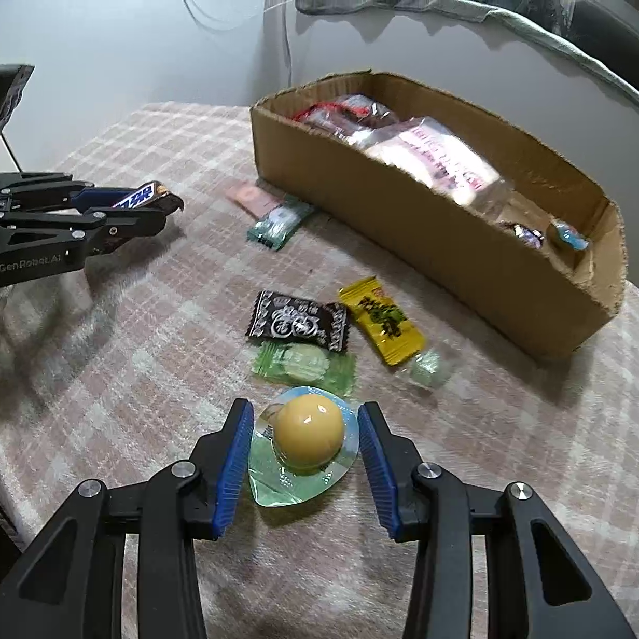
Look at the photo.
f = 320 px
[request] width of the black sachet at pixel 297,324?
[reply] 2.3 cm
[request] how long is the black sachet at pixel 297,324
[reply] 5.0 cm
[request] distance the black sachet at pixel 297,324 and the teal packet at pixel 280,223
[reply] 8.0 cm
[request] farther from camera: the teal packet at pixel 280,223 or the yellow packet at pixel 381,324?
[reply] the teal packet
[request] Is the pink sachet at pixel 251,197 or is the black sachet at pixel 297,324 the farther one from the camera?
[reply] the pink sachet
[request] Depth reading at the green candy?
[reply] 15.2 cm
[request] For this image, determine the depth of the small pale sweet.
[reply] 15.3 cm
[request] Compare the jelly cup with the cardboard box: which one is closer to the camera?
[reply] the jelly cup
